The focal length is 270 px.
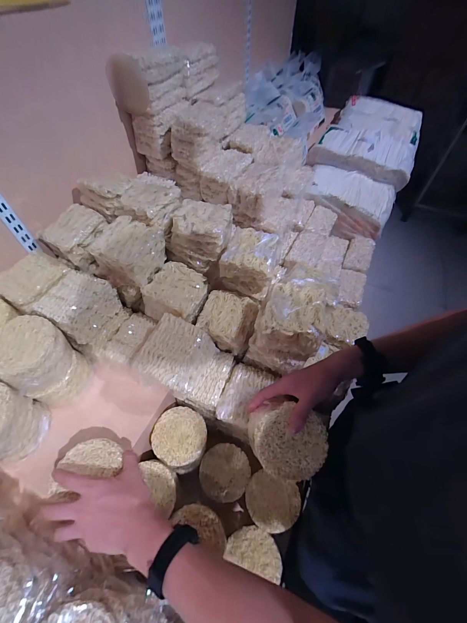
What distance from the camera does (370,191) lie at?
1.03 meters

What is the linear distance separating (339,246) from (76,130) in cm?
90.9

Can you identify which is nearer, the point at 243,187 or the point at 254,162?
the point at 243,187

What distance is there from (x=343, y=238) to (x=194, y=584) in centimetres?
108.1

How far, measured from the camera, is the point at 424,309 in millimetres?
2003

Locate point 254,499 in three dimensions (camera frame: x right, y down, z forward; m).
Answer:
(0.045, 0.413, 0.585)

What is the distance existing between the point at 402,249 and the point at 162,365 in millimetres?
2375

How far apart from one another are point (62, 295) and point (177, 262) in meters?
0.25

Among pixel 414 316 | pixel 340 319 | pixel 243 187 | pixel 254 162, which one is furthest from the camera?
pixel 414 316

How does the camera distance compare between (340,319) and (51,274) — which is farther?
(340,319)

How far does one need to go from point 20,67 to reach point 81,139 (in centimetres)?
16.8

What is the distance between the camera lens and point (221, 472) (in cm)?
61.9

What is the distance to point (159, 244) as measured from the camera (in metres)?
0.58

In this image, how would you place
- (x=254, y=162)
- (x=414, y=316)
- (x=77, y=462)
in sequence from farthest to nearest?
1. (x=414, y=316)
2. (x=254, y=162)
3. (x=77, y=462)

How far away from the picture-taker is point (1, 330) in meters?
0.50

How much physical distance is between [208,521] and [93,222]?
0.64 metres

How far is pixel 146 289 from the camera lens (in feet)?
1.86

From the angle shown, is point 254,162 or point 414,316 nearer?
point 254,162

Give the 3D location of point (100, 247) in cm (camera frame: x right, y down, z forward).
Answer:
(-26.4, -12.7, 53.1)

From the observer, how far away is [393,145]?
3.717 ft

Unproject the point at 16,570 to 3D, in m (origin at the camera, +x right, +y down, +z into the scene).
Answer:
(-0.270, 0.323, 0.333)

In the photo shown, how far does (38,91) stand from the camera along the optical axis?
0.58 m

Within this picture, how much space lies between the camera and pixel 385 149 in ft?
3.64
